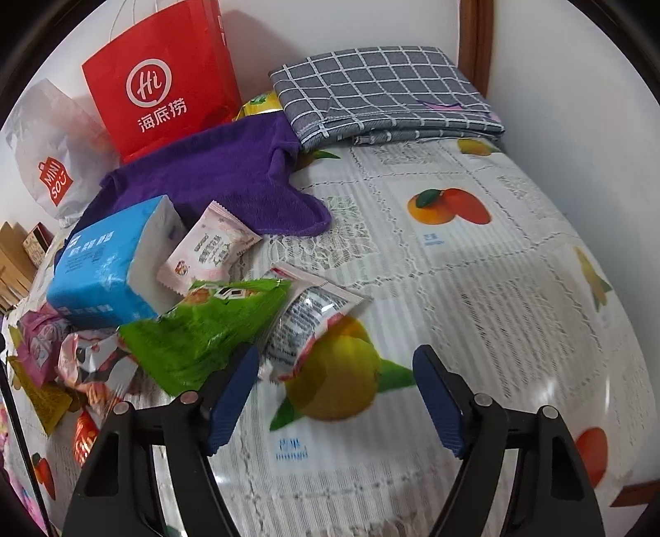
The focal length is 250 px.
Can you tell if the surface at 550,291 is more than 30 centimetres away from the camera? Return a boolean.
False
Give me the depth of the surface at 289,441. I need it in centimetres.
That's 11.2 centimetres.
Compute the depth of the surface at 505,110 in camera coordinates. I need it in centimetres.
I'd say 33.4 centimetres.
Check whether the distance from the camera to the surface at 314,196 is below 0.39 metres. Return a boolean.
True
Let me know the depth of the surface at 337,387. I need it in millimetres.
I'd estimate 129 millimetres.
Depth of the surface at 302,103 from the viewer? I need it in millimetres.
270 millimetres.
